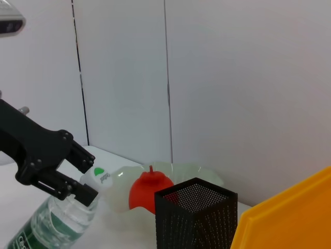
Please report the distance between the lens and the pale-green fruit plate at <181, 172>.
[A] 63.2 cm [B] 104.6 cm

[A] 63.2 cm

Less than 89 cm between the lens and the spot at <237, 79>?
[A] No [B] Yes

[B] Yes

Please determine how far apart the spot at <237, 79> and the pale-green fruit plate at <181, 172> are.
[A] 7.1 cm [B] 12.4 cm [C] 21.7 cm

[C] 21.7 cm

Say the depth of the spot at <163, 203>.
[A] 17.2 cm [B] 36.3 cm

[B] 36.3 cm

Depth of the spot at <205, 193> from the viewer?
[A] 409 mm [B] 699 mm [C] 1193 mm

[A] 409 mm

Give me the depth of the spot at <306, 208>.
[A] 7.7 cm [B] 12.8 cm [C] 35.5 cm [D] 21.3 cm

[C] 35.5 cm

